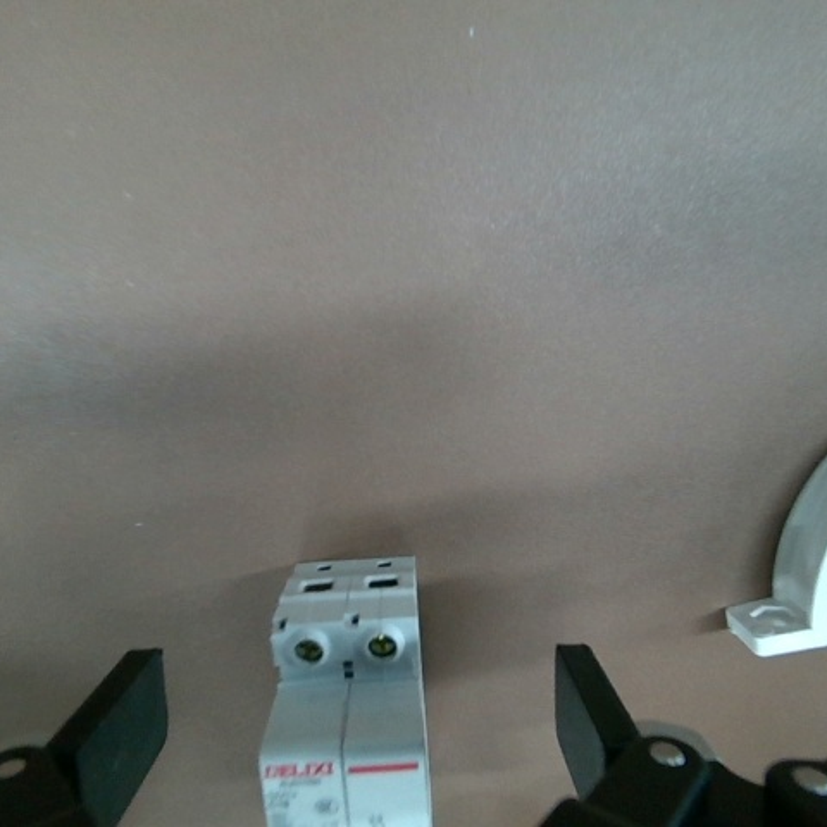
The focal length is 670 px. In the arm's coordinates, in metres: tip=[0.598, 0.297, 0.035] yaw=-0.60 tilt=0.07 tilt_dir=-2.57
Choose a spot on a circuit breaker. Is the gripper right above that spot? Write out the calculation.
Circuit breaker: at (345, 712)
Going straight down, the gripper lands at: (359, 658)
Offset right in the picture ≈ -0.002 m
Offset up in the picture ≈ -0.008 m
Picture right, in the arm's axes = (cos(yaw), sin(yaw)) = (cos(-0.60), sin(-0.60)) = (0.825, -0.565)
Picture up, in the arm's axes = (-sin(yaw), cos(yaw)) = (0.565, 0.825)
Move = offset right · picture right + offset up · picture up = -0.002 · (0.825, -0.565) + (-0.008) · (0.565, 0.825) = (-0.006, -0.005) m
Goal = tip + move = (0.598, 0.297) + (-0.006, -0.005) = (0.592, 0.292) m
Length of the move = √((-0.006)² + (-0.005)²) = 0.008 m
Lined up (within 0.02 m)? 0.008 < 0.02, so yes
